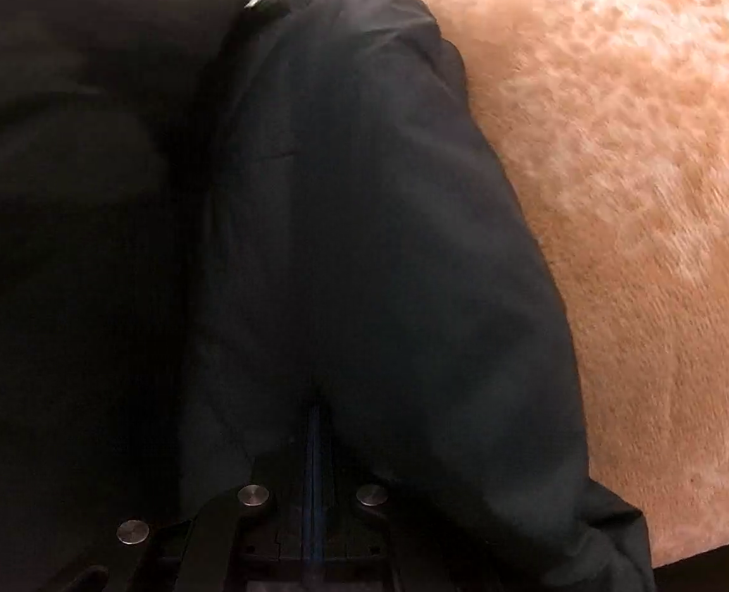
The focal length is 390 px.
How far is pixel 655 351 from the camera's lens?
89 mm

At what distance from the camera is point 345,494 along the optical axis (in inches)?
2.98

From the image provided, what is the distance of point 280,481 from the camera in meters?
0.080

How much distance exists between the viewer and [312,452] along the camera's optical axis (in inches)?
3.48

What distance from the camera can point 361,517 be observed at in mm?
70

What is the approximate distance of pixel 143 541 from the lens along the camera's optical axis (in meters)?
0.053

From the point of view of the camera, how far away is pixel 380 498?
0.237 feet

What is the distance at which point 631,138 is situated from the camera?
0.330 feet

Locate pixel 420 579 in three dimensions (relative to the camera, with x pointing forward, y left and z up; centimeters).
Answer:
(5.2, -1.1, -4.6)
